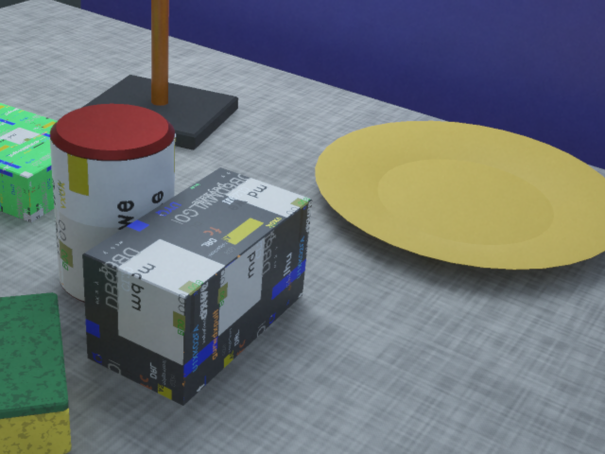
Of the two, the sponge at [2, 377] and the spot at [578, 205], which is closest to the camera?
the sponge at [2, 377]
Find the depth of the spot at [458, 31].
897 mm
For the plate at [471, 195] and the spot at [253, 57], whose distance to the camera is larger?
the spot at [253, 57]
Which object lies further away from the lens, the spot at [33, 451] or the spot at [279, 161]?
the spot at [279, 161]
